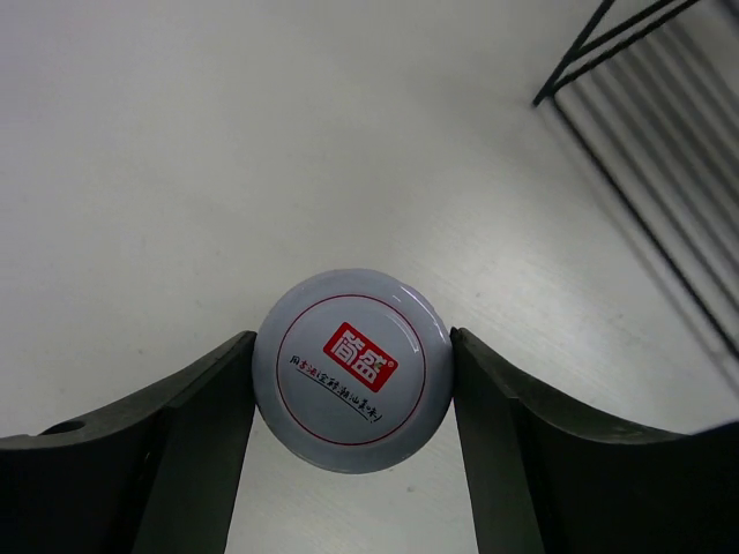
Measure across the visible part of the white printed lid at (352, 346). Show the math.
Real size ≈ 6.0 cm
Edges: (352, 270), (352, 472)
Size in the image = 472 - 270 = 202 px
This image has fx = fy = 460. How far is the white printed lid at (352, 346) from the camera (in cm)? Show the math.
Distance from the camera = focal length × real size / size in the image = 460 × 6.0 / 202 = 13.7 cm
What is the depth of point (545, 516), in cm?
6.8
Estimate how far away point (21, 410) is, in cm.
29.1
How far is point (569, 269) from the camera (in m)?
0.303
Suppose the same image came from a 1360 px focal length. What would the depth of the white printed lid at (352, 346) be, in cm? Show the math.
Distance from the camera = focal length × real size / size in the image = 1360 × 6.0 / 202 = 40.4 cm
